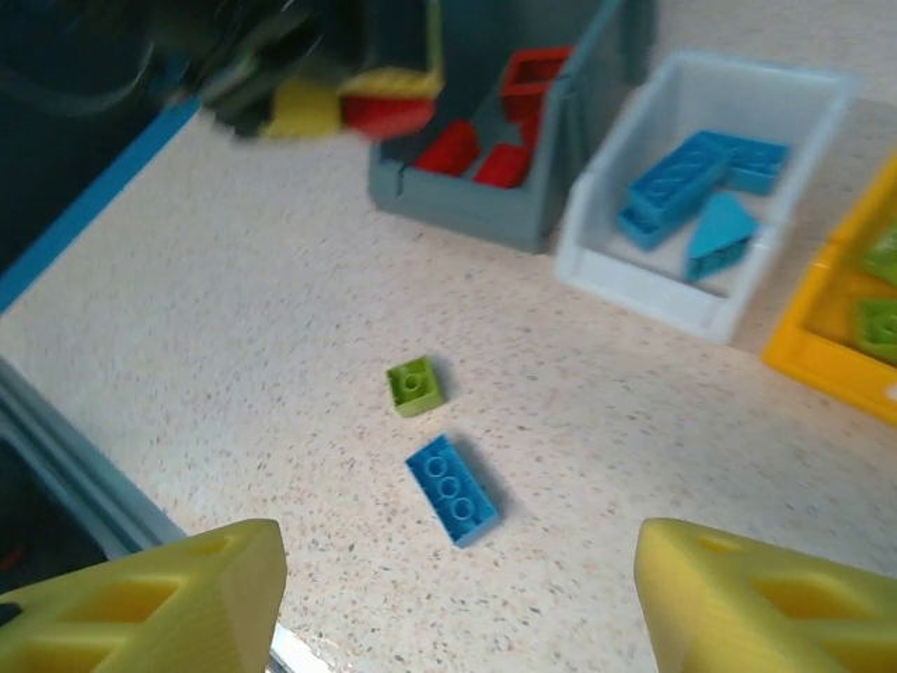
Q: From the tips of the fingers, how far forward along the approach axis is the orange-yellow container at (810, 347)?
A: 20.0 cm.
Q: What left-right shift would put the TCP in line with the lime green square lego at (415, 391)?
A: 2.7 cm left.
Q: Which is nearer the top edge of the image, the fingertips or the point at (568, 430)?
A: The point at (568, 430).
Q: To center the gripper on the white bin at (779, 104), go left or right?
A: Right.
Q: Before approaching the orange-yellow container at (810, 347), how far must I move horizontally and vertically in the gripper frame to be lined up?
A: 19.6 cm right / 6.3 cm down.
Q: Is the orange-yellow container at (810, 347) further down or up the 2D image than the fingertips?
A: Up.
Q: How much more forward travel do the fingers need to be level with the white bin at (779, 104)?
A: 32.9 cm.
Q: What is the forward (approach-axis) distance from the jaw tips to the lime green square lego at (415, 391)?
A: 25.6 cm.
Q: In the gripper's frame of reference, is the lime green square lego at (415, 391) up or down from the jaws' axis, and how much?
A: 12.6 cm down.
